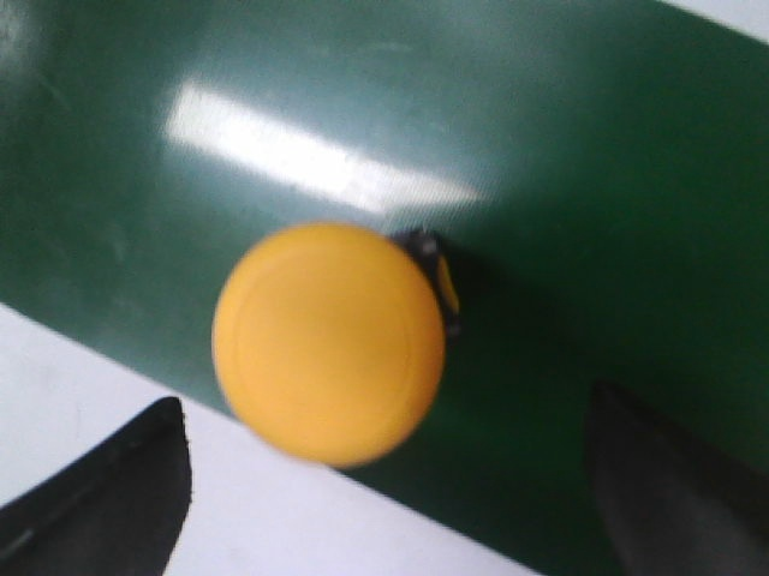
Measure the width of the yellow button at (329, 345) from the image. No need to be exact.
41 mm

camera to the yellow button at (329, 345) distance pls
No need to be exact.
100 mm

